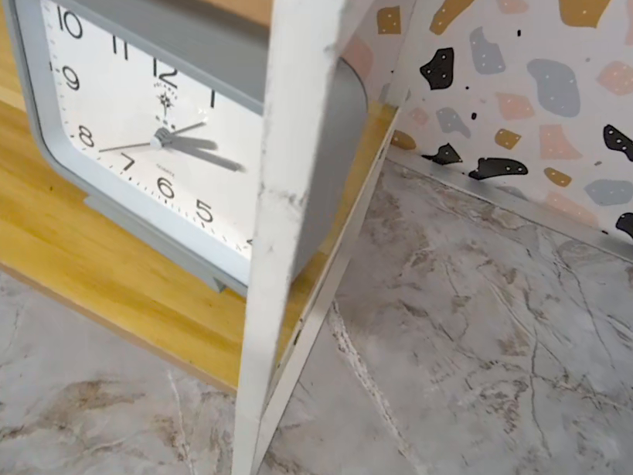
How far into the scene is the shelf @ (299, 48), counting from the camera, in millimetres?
84 mm.
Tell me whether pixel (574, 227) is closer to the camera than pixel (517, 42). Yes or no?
No.
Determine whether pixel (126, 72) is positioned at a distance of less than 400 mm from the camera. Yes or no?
Yes.
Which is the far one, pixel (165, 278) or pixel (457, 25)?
Pixel (457, 25).
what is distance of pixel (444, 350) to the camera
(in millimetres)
427 mm.
